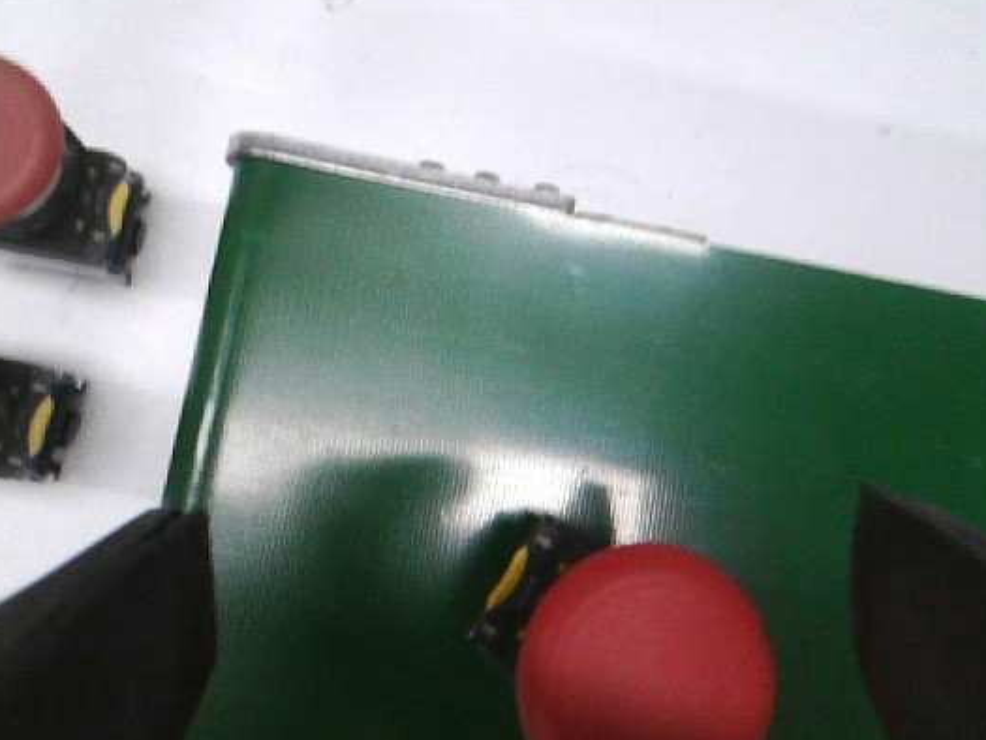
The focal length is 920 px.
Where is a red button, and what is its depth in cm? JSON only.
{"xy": [645, 665], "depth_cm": 12.8}
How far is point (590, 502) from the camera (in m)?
0.21
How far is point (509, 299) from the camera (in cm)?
21.0
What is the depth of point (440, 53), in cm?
28.9
